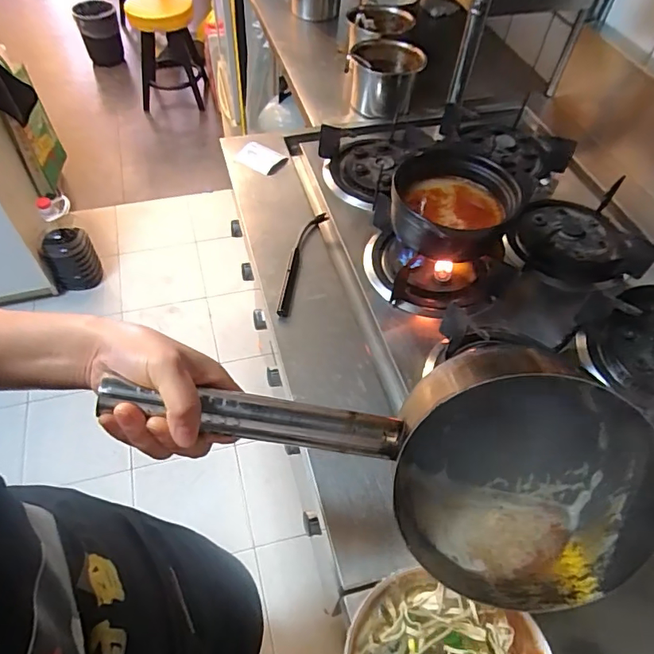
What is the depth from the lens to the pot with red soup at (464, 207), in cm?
70.7
